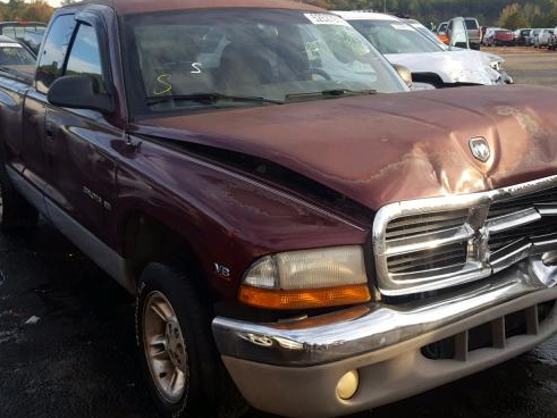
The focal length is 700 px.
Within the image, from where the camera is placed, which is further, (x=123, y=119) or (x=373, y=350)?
(x=123, y=119)

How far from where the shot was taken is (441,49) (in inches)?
417

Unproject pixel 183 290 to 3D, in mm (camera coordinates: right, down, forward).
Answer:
(-377, 321, 2786)

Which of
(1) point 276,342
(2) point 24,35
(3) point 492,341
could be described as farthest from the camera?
(2) point 24,35

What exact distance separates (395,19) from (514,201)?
8.88 m

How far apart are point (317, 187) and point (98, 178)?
1.52 metres

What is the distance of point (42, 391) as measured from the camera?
3542 mm

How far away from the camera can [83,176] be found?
386 cm

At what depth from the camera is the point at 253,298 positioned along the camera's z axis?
2432 millimetres

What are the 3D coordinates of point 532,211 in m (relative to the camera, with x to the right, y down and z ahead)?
(1.04, 0.01, 2.84)

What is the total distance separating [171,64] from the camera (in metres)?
3.67

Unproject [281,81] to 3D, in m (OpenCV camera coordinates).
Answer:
(0.02, -0.69, 3.80)

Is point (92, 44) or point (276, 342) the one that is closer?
point (276, 342)

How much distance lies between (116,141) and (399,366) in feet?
5.88

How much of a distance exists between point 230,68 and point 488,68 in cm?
733

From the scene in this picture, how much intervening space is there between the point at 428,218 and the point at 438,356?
541 millimetres

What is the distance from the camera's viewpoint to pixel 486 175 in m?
2.65

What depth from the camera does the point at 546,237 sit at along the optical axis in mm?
2936

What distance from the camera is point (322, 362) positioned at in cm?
233

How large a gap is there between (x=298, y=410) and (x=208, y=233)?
0.71 m

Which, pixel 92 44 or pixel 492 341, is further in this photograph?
pixel 92 44

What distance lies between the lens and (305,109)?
3316 mm

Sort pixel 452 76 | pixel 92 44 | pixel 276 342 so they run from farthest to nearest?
pixel 452 76
pixel 92 44
pixel 276 342
